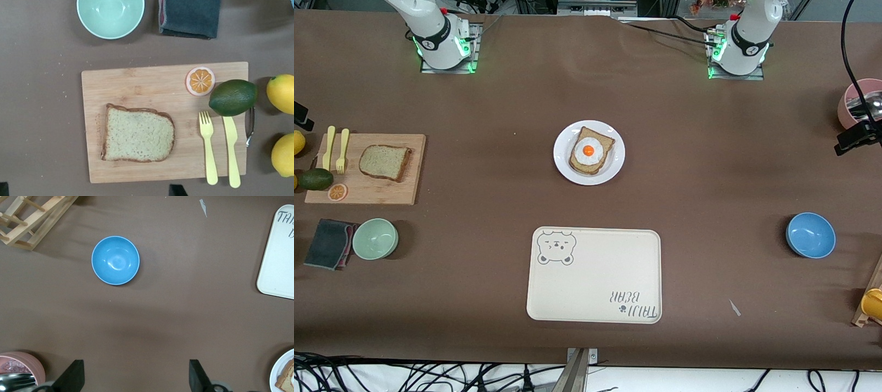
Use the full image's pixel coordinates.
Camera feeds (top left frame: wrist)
> Along the tool's pointing axis, how far past the tip is the yellow plastic fork at [208, 147]?
1) 0.380 metres
2) 0.719 metres
1
> what's the forward distance to the rectangular wooden cutting board at [146, 80] from the fingertips along the approach axis
1) 0.383 metres
2) 0.692 metres
1
> Tell me whether the rectangular wooden cutting board at [146, 80] is left or right of the end effector.
1) left
2) right
2
> Check whether the thin orange slice at [201, 81] sits less than 0.18 metres away from the jaw tips.
1) Yes
2) No
2
